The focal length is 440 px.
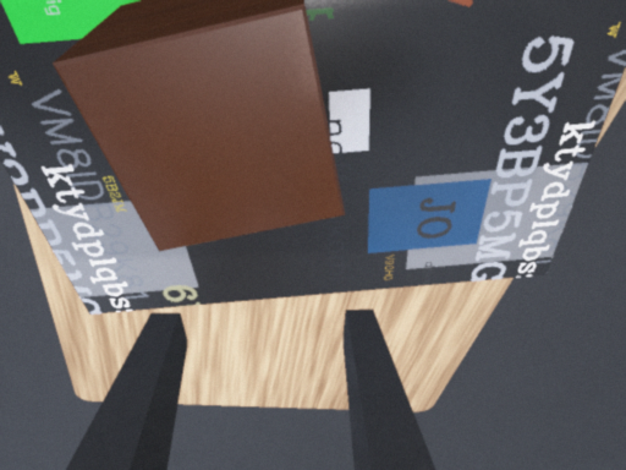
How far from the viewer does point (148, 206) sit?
3.13 inches

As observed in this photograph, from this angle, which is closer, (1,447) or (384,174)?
(384,174)

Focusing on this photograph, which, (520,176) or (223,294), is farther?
(223,294)

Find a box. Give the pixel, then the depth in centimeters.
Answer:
(411, 137), 11.6 centimeters

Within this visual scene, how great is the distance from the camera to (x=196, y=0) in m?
0.079

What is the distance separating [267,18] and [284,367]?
0.197m

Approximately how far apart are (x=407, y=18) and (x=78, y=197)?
0.313 feet

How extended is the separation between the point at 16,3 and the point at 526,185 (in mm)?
132

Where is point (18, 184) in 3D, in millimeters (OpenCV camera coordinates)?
(-78, -13, 117)

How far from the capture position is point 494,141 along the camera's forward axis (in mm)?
118

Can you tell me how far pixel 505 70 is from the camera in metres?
0.106

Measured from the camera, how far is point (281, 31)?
0.205ft

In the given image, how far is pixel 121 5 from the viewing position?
91 millimetres

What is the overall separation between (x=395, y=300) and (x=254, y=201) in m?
0.137

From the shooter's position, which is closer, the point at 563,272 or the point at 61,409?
the point at 563,272

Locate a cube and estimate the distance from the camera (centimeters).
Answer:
[208,115], 7.0 centimeters

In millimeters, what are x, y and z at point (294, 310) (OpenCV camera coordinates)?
(-9, 34, 203)

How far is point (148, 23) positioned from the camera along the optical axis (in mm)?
71

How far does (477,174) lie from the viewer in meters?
0.124
